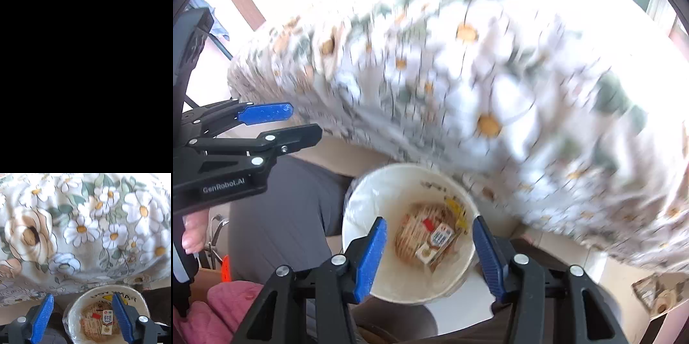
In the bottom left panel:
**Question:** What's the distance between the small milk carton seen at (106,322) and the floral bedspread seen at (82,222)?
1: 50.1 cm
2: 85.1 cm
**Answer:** 1: 50.1 cm

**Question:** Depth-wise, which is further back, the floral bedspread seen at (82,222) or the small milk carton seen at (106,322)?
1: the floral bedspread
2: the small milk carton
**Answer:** 2: the small milk carton

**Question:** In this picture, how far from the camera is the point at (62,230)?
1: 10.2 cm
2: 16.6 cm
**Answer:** 2: 16.6 cm

